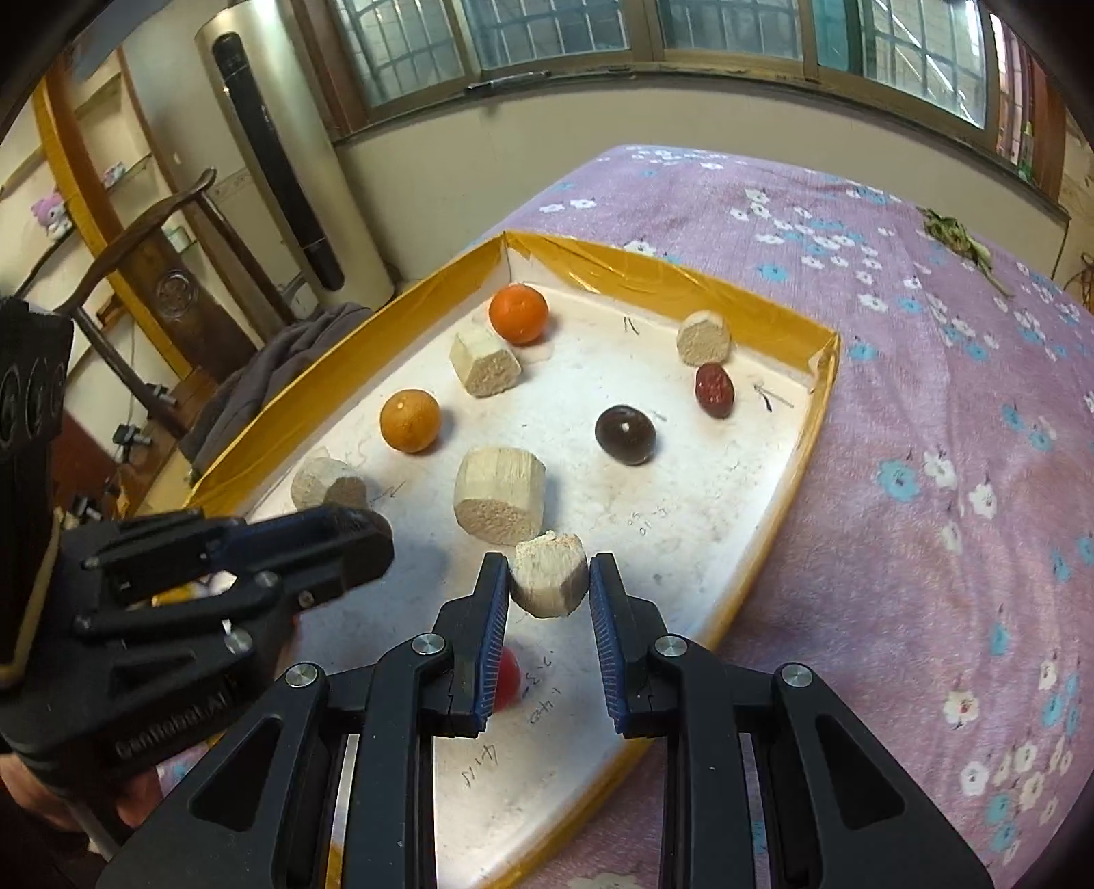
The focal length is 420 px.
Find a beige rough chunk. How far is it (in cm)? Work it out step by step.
Location: (499, 483)
Endpoints: (454, 494), (543, 498)
Size in pixels = √((543 − 454)² + (498 − 494)²) = 89 px
Actual size ≈ 3.4 cm
Depth = focal length × actual size ÷ size in pixels = 420 × 3.4 ÷ 89 = 16.0 cm
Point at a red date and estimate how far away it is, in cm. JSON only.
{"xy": [712, 381], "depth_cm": 18.9}
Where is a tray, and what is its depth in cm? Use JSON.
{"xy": [689, 523], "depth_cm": 16.5}
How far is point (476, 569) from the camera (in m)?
0.17
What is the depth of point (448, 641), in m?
0.08
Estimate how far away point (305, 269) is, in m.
1.49
